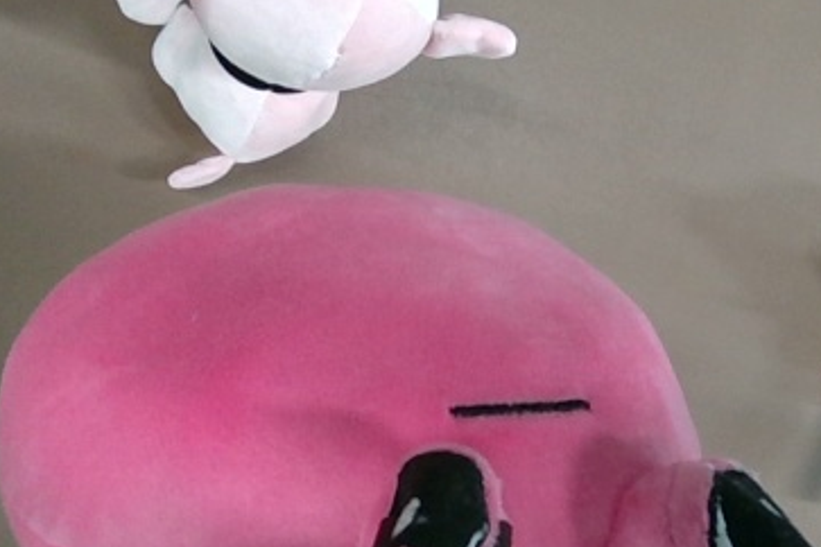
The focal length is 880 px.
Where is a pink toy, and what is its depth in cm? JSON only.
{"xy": [222, 389], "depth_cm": 17.4}
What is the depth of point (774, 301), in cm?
71.1
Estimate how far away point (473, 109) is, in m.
0.544
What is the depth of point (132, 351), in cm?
17.8
